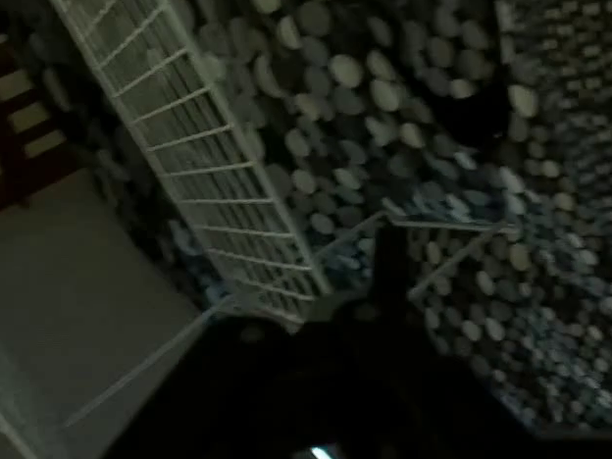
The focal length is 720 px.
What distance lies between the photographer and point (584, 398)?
0.593 m

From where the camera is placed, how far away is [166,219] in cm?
137.0

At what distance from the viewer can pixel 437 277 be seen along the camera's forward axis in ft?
2.211

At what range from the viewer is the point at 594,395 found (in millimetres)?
578

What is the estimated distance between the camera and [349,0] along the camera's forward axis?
546 mm

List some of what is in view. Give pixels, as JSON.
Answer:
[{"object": "bed", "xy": [586, 338]}]

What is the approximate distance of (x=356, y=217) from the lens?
74.5cm
